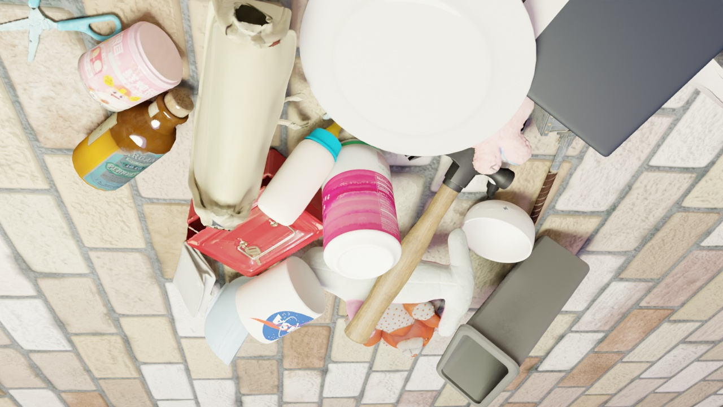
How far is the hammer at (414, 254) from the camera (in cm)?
68.5
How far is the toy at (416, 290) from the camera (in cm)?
78.4
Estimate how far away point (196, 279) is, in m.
0.793
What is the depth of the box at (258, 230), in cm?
69.5
